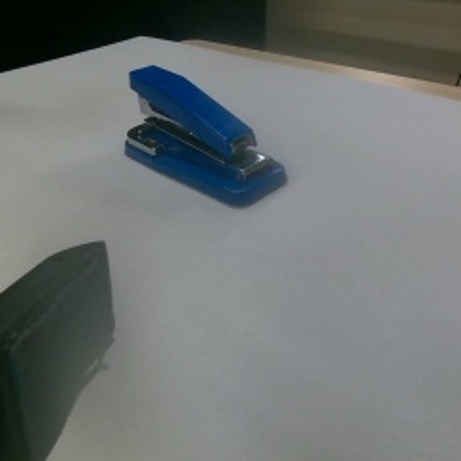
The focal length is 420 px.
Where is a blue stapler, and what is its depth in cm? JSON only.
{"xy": [193, 143], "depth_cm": 28.7}
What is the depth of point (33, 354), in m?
0.061
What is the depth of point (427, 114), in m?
0.366
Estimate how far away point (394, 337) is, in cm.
17.6
